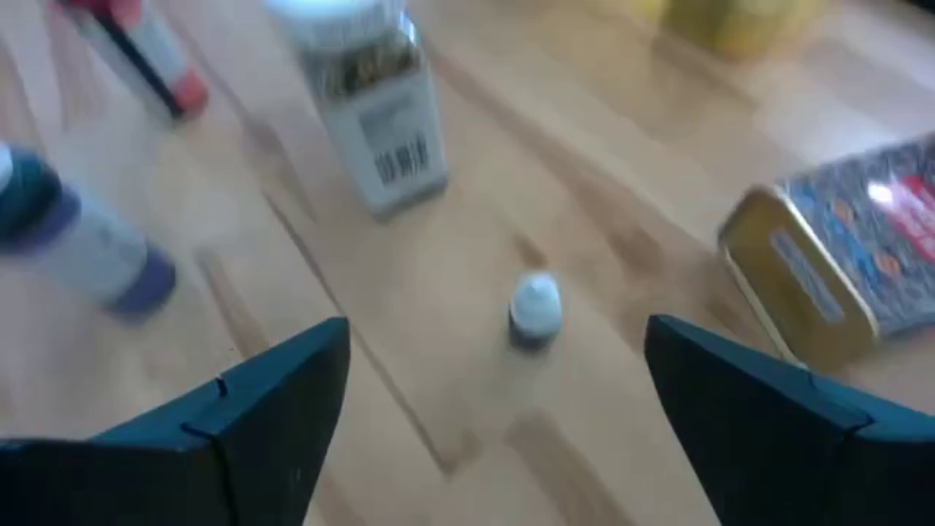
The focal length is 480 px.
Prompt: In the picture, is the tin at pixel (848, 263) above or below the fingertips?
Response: Above.

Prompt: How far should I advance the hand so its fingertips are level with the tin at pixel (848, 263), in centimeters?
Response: 4.7 centimeters.

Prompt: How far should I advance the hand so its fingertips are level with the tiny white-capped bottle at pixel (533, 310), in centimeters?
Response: 5.7 centimeters.

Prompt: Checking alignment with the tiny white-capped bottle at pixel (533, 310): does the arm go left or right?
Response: Right.

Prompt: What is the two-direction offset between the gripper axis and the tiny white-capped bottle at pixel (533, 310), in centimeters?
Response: 1.4 centimeters right / 2.0 centimeters down.

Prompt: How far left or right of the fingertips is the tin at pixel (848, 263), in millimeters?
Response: 114 millimeters right.

